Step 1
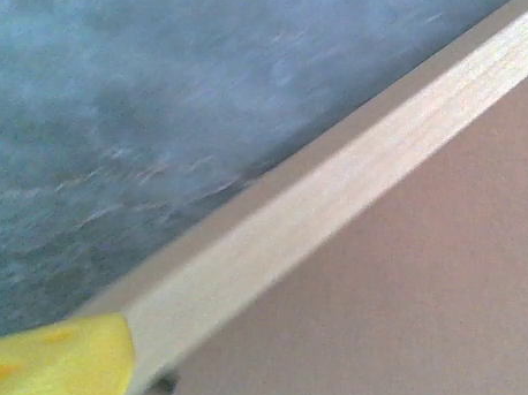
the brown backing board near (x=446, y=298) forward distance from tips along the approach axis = 2.8 inches
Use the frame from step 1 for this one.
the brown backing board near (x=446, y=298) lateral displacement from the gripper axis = Right by 1.8 inches
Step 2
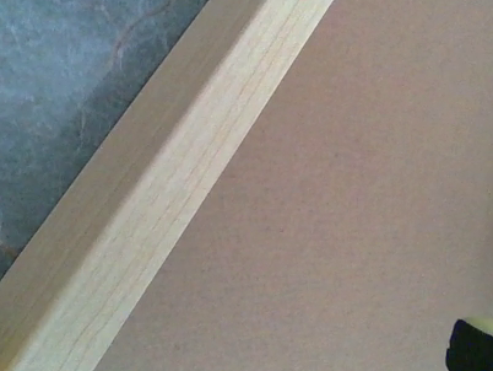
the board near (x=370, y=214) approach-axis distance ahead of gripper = 4.2 inches
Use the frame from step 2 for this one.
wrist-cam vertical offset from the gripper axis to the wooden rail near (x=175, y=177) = Up by 0.9 inches
